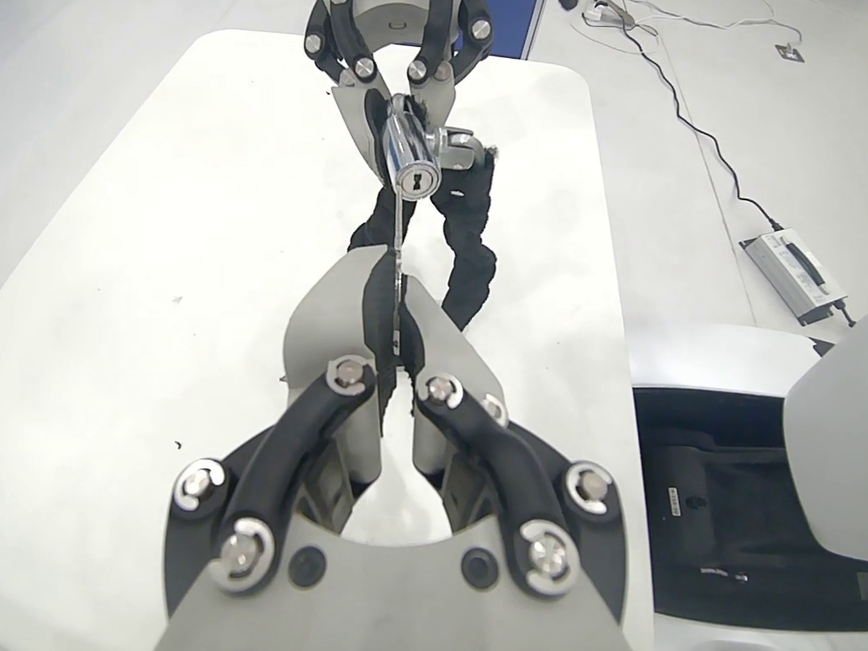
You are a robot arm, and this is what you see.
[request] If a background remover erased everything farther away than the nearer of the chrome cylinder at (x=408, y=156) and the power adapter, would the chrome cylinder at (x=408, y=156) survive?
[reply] Yes
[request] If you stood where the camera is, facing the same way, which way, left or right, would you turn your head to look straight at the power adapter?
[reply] Right
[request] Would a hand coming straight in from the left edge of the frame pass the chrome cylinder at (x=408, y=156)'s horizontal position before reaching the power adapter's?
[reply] Yes
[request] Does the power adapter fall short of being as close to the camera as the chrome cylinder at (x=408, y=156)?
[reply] Yes
